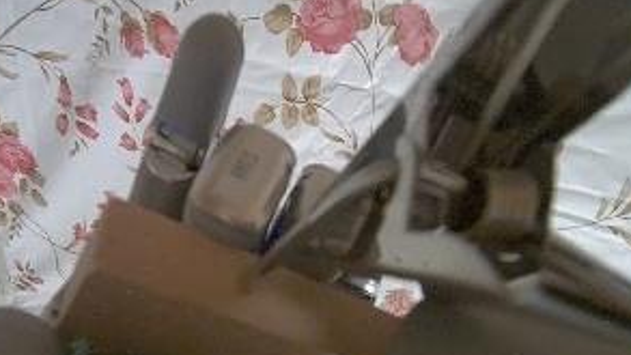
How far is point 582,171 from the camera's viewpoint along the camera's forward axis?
423 mm

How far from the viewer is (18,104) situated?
18.99 inches

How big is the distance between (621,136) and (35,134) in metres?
0.54

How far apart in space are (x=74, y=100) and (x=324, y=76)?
250 millimetres

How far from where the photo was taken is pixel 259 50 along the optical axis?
0.42 metres

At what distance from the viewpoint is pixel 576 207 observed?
0.43 meters

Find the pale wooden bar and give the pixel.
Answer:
[203,302]

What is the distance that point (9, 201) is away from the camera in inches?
21.17

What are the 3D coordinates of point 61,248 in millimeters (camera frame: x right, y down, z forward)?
(-316, 80, 555)

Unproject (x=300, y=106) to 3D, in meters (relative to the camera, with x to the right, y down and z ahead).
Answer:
(-0.016, -0.054, 0.438)

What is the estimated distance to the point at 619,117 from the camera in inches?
15.92

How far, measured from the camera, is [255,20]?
41.5 centimetres

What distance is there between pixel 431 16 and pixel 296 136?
5.41 inches

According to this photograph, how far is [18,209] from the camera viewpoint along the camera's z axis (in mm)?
541
